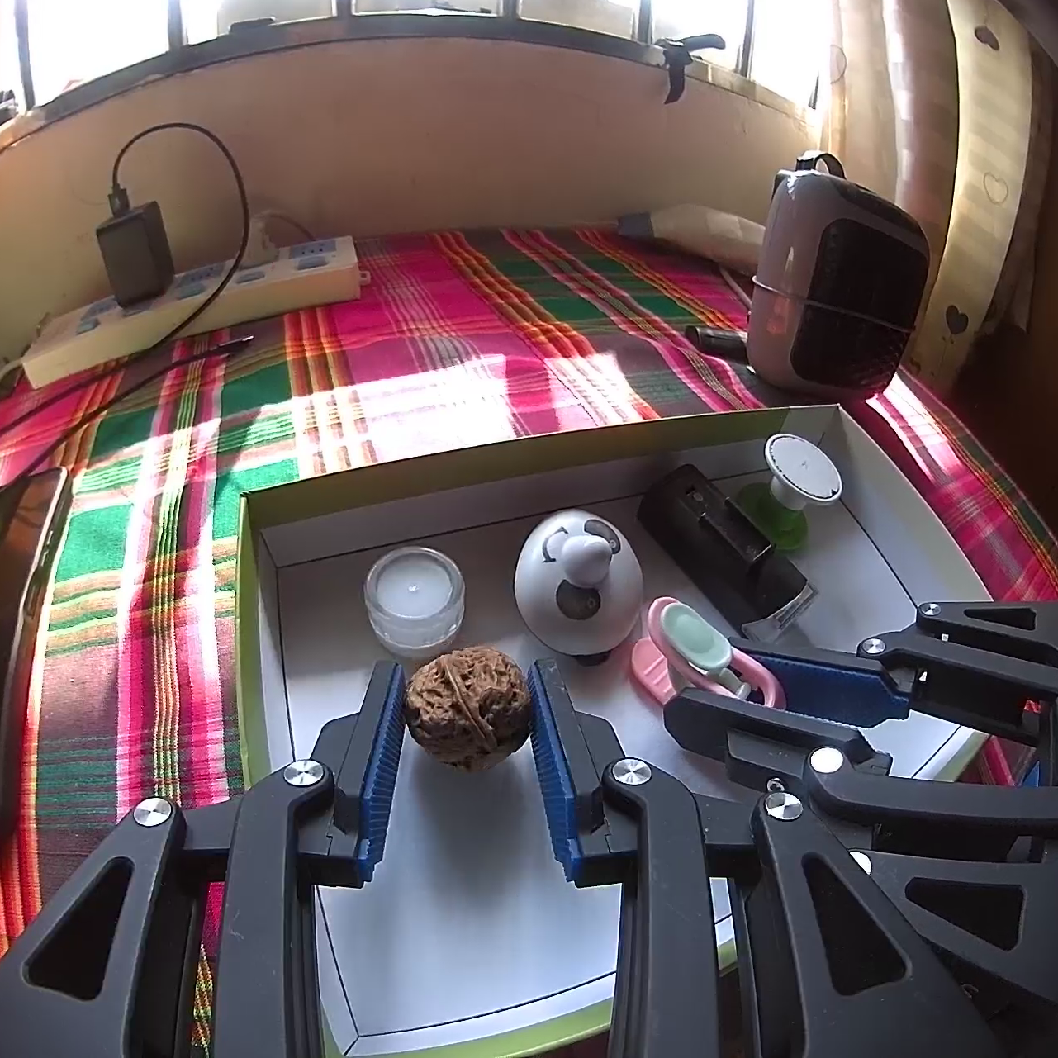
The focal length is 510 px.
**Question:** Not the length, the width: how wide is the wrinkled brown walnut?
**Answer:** Something like 2.7 cm.

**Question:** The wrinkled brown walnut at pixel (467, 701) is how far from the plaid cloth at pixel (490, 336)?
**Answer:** That's roughly 21.6 cm.

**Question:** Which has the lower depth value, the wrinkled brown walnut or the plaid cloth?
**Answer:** I'd say the wrinkled brown walnut.

